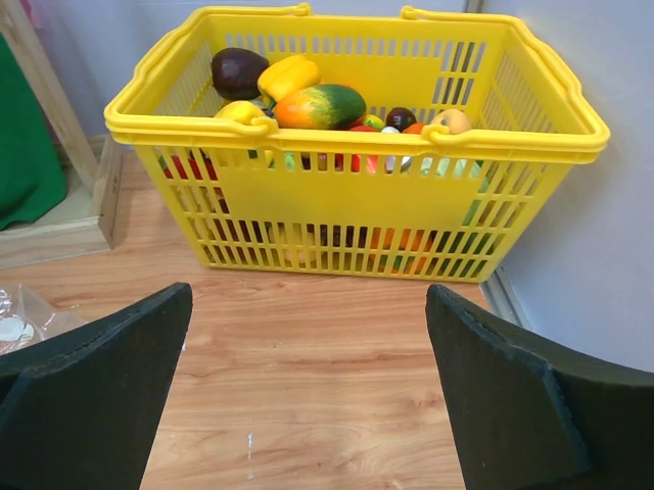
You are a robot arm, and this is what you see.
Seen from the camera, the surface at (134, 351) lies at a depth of 106 millimeters.
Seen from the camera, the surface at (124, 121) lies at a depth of 344 millimeters.
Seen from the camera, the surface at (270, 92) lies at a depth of 530 millimeters.
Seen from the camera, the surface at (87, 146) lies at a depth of 566 millimeters.
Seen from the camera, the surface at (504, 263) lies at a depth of 547 millimeters.
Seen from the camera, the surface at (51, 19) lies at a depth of 590 millimeters.
